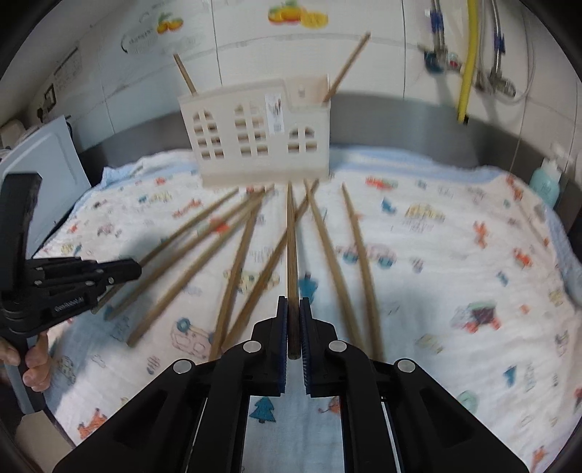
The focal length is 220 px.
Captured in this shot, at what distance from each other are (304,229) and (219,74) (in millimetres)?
343

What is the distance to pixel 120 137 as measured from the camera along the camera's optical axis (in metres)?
0.37

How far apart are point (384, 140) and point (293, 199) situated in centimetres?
22.6

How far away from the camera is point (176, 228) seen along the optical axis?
0.823 ft

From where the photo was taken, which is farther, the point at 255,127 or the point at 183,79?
the point at 183,79

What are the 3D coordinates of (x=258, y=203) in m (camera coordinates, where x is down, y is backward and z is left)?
(-0.053, -0.266, 0.039)

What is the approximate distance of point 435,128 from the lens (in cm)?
30.4

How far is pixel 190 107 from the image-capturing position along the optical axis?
22.4 cm

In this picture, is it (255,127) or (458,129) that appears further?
(458,129)

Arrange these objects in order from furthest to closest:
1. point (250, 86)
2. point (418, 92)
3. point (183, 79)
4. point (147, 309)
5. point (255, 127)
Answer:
1. point (183, 79)
2. point (418, 92)
3. point (255, 127)
4. point (250, 86)
5. point (147, 309)

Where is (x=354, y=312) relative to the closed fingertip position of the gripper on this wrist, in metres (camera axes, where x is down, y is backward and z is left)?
(0.012, -0.029, -0.047)

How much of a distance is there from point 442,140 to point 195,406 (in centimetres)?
48.3

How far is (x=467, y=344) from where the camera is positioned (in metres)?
0.12

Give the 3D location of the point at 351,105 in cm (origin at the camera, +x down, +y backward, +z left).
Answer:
(-23.9, -31.3, -10.2)

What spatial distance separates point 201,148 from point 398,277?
287 millimetres

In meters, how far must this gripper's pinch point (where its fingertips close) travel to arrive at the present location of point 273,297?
0.05

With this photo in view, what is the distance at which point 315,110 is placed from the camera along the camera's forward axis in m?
0.22

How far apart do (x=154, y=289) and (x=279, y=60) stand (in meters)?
0.39

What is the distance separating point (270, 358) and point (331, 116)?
1.241 ft

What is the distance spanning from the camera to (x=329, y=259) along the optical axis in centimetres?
19.4

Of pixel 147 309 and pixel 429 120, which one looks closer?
pixel 147 309

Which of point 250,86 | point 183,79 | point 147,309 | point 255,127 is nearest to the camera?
point 147,309

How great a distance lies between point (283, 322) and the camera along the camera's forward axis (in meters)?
0.10

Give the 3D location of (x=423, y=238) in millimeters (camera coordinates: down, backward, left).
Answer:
(-9, -206, -141)

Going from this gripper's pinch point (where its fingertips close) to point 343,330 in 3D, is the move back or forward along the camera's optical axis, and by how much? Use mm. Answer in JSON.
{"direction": "forward", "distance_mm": 20}

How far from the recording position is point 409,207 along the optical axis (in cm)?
24.4

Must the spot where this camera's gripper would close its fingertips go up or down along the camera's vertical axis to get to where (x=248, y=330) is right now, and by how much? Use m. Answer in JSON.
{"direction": "down", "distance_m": 0.024}
